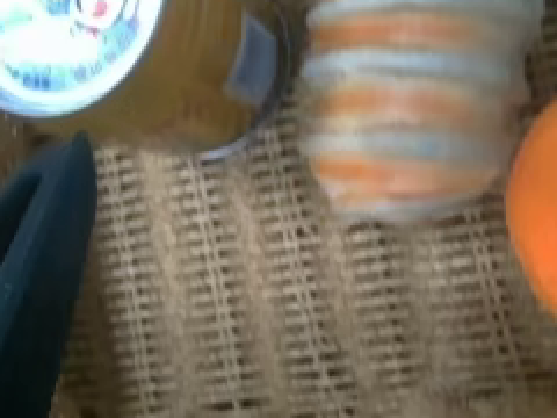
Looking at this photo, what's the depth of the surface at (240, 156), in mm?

255 mm.

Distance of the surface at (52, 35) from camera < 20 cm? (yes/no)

Yes.

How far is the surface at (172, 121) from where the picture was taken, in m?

0.194 m.

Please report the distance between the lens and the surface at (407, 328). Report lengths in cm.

23.9 cm.

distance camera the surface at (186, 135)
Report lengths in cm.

21.1 cm.

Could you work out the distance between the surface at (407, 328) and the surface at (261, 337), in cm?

4.8 cm.

